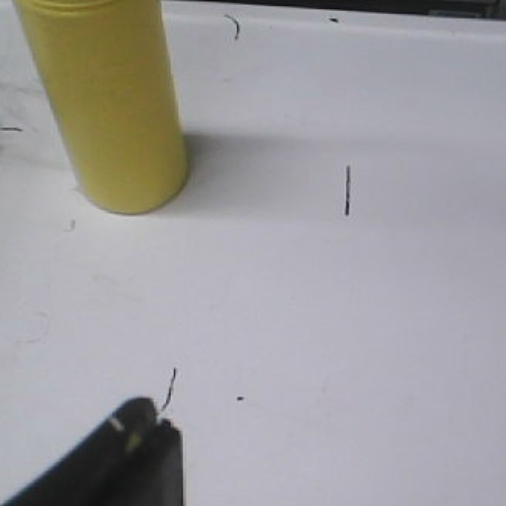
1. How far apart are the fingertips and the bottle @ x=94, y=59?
10.6 inches.
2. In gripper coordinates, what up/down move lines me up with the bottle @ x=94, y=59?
Up 1.1 inches.
